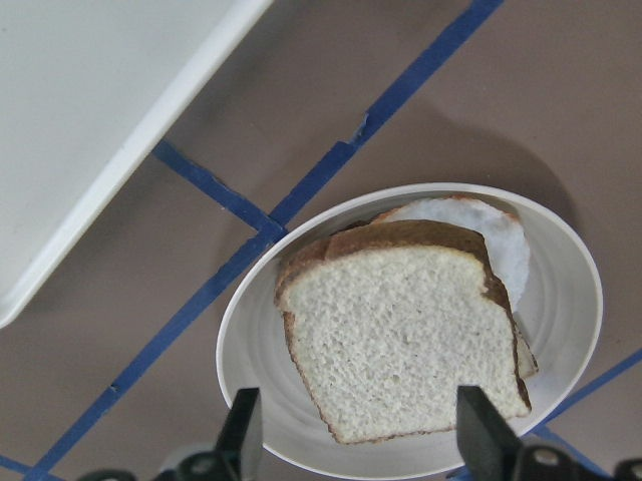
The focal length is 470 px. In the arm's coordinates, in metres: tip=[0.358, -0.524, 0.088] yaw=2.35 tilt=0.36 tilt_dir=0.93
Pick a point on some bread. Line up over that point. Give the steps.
Bread: pixel (395, 308)
Going straight down, the gripper lands at: (342, 321)
Error right in the picture ≈ 0.022 m
Error up in the picture ≈ 0.008 m
Picture right, in the arm's axes = (cos(yaw), sin(yaw)) = (cos(2.35), sin(2.35)) = (-0.703, 0.711)
Picture up, in the arm's axes = (-sin(yaw), cos(yaw)) = (-0.711, -0.703)
Move = error right × picture right + error up × picture up = 0.022 × (-0.703, 0.711) + 0.008 × (-0.711, -0.703) = (-0.021, 0.010) m
Target = tip + move = (0.358, -0.524) + (-0.021, 0.010) = (0.337, -0.514) m
Length of the move = √((-0.021)² + 0.010²) = 0.023 m
Already lined up (within 0.02 m)? 0.023 ≥ 0.02, so no
